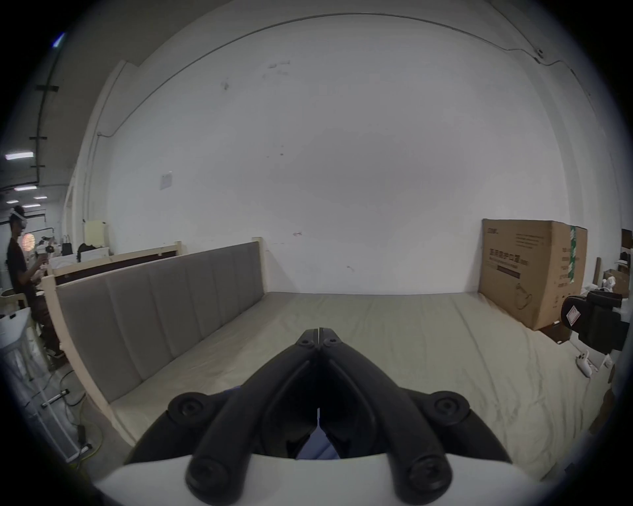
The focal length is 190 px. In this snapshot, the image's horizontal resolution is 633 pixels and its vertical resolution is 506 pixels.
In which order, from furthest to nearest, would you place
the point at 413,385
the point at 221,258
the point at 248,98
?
the point at 248,98 → the point at 221,258 → the point at 413,385

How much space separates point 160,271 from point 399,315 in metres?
1.010

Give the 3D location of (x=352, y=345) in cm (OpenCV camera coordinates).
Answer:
(13.0, 33.4, 62.6)

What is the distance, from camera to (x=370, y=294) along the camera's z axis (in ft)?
3.756

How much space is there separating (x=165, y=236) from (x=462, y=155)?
2.537 metres

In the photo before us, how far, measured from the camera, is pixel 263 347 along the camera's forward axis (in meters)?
0.626

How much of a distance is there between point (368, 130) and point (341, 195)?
18.77 inches

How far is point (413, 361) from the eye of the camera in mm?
489

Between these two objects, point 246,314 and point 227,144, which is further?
point 227,144

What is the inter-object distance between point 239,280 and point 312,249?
0.485m

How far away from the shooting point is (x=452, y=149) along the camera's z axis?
89.0cm

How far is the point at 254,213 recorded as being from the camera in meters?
1.218

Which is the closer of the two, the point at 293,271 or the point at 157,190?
the point at 293,271

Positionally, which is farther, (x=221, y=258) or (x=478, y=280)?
(x=478, y=280)

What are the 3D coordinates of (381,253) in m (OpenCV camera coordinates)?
(0.392, -0.002, 1.099)

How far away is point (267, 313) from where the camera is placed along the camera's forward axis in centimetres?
92.4

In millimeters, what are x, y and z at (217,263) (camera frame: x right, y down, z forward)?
(-456, 42, 788)

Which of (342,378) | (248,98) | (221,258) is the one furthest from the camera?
(248,98)

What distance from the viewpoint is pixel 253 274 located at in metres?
1.088

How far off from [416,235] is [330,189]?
59.5cm

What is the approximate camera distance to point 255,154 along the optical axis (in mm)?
1153

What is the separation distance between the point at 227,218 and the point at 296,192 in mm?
557

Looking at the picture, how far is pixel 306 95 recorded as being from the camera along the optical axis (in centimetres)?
101.6
